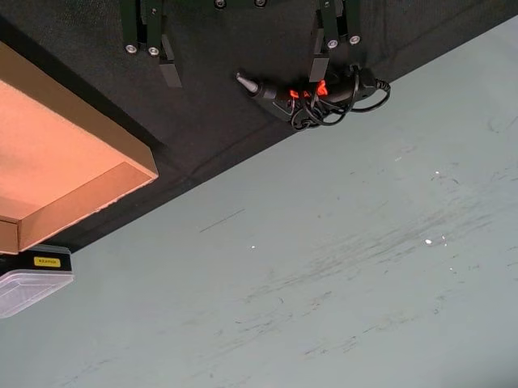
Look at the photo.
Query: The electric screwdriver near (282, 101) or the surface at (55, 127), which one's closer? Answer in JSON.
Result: {"result": "surface at (55, 127)"}
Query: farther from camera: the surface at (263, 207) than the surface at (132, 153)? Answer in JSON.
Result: {"result": true}
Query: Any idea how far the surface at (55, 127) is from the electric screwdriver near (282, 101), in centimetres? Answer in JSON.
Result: {"result_cm": 21.4}
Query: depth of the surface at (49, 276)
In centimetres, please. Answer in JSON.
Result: {"result_cm": 43.6}
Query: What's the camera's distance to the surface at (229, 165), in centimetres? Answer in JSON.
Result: {"result_cm": 44.6}
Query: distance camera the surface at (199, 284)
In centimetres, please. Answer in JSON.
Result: {"result_cm": 71.7}
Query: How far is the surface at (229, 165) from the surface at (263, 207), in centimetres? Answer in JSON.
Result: {"result_cm": 29.3}
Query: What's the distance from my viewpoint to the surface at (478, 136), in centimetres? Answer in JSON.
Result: {"result_cm": 63.6}
